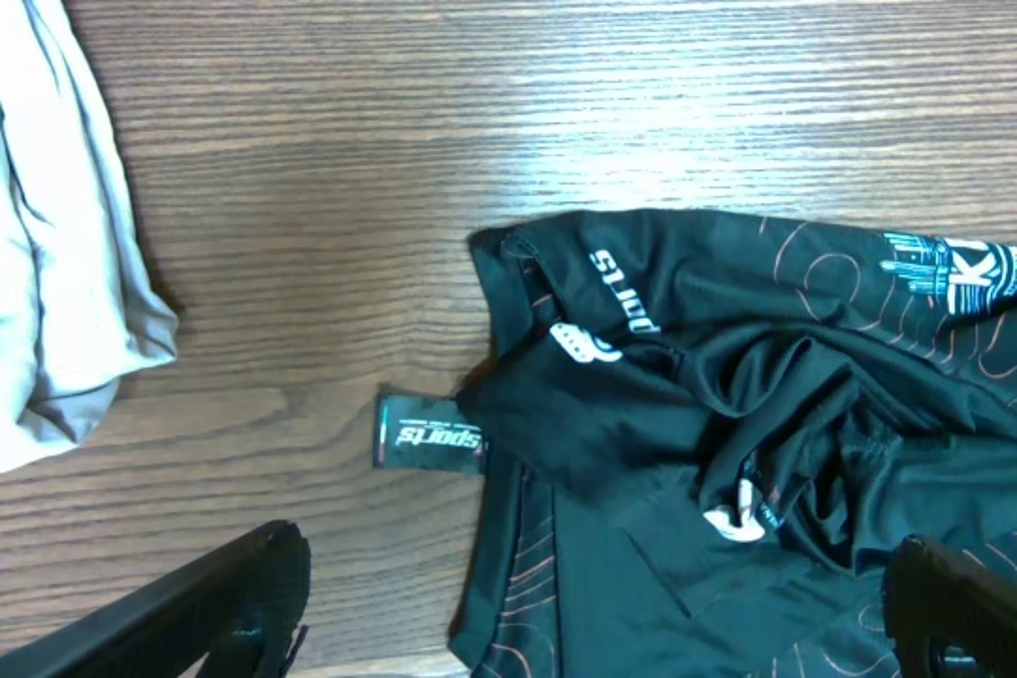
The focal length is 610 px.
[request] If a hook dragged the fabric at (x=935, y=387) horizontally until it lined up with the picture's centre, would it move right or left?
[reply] left
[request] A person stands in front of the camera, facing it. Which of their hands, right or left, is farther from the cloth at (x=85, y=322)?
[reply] left
